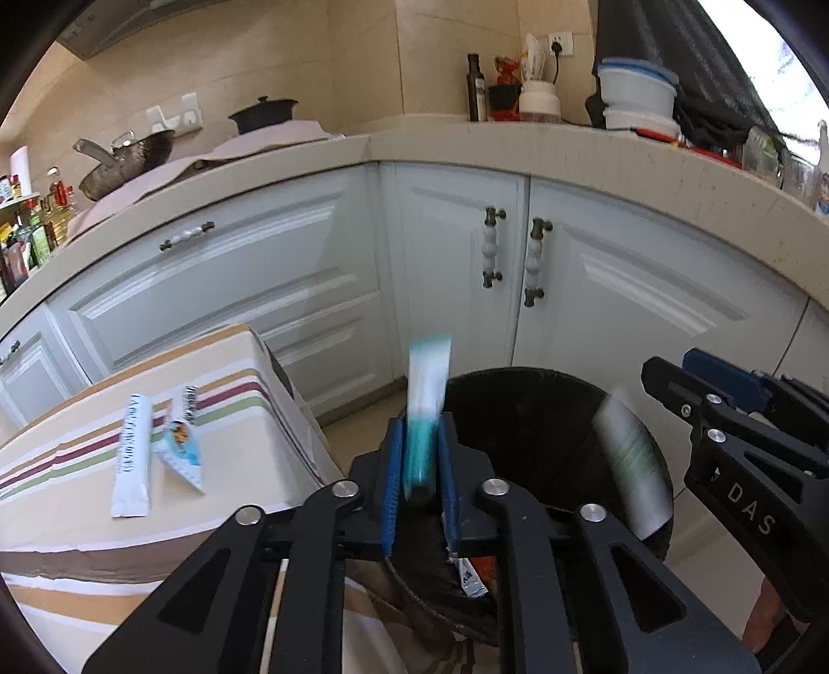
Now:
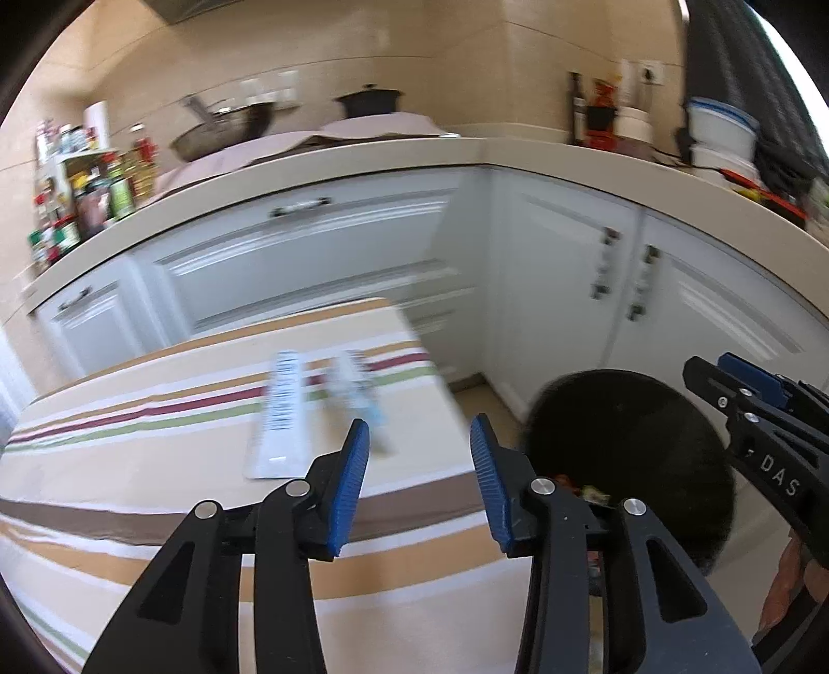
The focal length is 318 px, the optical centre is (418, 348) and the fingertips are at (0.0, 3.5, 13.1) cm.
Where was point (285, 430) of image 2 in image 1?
[129, 472]
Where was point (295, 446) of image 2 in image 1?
[136, 485]
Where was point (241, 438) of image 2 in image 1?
[109, 480]
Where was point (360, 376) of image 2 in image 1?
[187, 415]
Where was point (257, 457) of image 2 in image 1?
[113, 498]
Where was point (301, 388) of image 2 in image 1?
[146, 430]
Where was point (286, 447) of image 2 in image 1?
[130, 487]
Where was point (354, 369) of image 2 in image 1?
[184, 408]
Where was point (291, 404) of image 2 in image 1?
[132, 447]
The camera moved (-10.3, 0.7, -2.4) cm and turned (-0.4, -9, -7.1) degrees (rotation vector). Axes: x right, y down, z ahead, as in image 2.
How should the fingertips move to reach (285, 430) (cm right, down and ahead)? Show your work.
In image 1: (129, 472)
Lens distortion: too large to triangulate
Depth ≈ 20.3 cm
Right of the camera ≈ -9.3 cm
Down from the camera ≈ 5.8 cm
Offset = (right, down, depth) − fingertips = (-9.3, 5.8, 20.3) − (0.0, 3.5, 13.1) = (-9.3, 2.3, 7.2) cm
Between the fingers? no
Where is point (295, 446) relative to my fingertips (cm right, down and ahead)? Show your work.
In image 1: (136, 485)
Lens distortion: too large to triangulate
Depth ≈ 19.8 cm
Right of the camera ≈ -8.4 cm
Down from the camera ≈ 6.7 cm
Offset = (right, down, depth) − fingertips = (-8.4, 6.7, 19.8) − (0.0, 3.5, 13.1) = (-8.4, 3.2, 6.7) cm
Between the fingers? no
